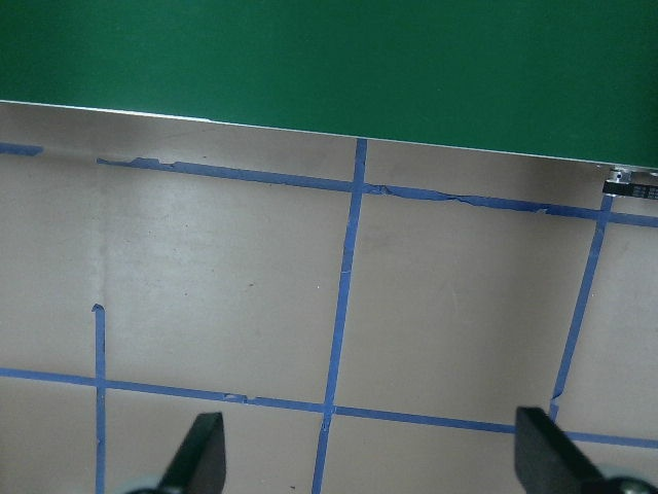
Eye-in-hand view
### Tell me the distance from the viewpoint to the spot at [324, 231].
Close to 472 millimeters.

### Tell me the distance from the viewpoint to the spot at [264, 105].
Close to 372 millimeters.

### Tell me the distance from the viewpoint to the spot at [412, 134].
Close to 372 millimeters.

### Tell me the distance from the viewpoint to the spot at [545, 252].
Close to 472 millimeters.

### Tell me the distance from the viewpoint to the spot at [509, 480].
Close to 535 millimeters.

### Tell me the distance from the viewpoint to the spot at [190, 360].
Close to 510 millimeters.

